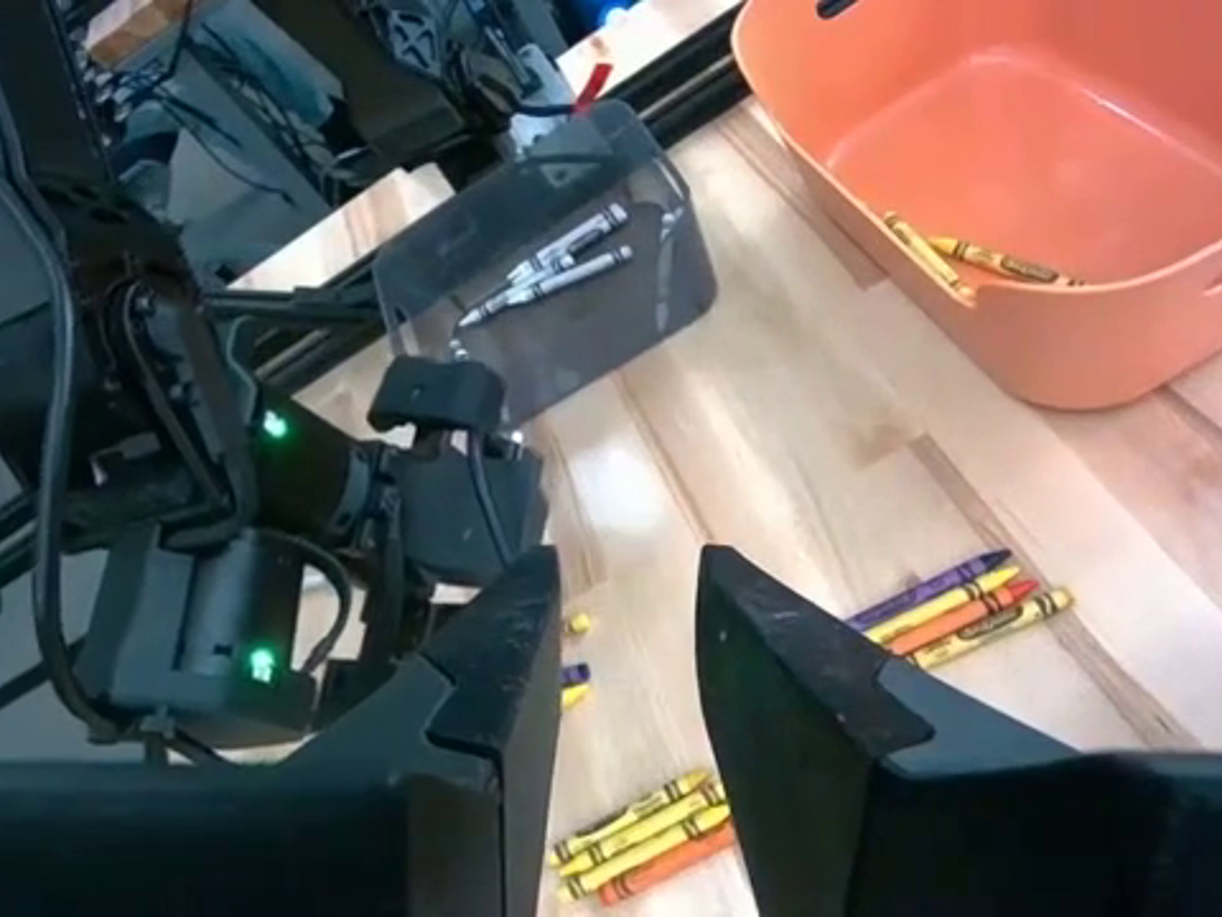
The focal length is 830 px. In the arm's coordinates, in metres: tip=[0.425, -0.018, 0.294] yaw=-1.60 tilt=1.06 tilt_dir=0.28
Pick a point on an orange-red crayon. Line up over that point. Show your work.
Orange-red crayon: at (963, 615)
Where the gripper would land: (946, 886)
Gap right in the image ≈ 0.034 m
Gap up in the image ≈ 0.102 m
Image right, in the arm's axes = (cos(yaw), sin(yaw)) = (cos(-1.60), sin(-1.60)) = (-0.029, -1.000)
Image up, in the arm's axes = (-sin(yaw), cos(yaw)) = (1.000, -0.029)
Move = gap right × image right + gap up × image up = 0.034 × (-0.029, -1.000) + 0.102 × (1.000, -0.029) = (0.101, -0.037) m
New position = tip + move = (0.425, -0.018) + (0.101, -0.037) = (0.526, -0.055) m
Distance to move = √(0.101² + (-0.037)²) = 0.108 m
Lined up before moving (within 0.02 m)? 0.108 ≥ 0.02, so no
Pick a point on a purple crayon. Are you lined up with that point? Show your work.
Purple crayon: at (986, 561)
Where the gripper would land: (946, 886)
Gap right in the image ≈ 0.049 m
Gap up in the image ≈ 0.125 m
Image right, in the arm's axes = (cos(yaw), sin(yaw)) = (cos(-1.60), sin(-1.60)) = (-0.029, -1.000)
Image up, in the arm's axes = (-sin(yaw), cos(yaw)) = (1.000, -0.029)
Move = gap right × image right + gap up × image up = 0.049 × (-0.029, -1.000) + 0.125 × (1.000, -0.029) = (0.124, -0.053) m
New position = tip + move = (0.425, -0.018) + (0.124, -0.053) = (0.549, -0.071) m
Distance to move = √(0.124² + (-0.053)²) = 0.135 m
Lined up (within 0.02 m)? 0.135 ≥ 0.02, so no
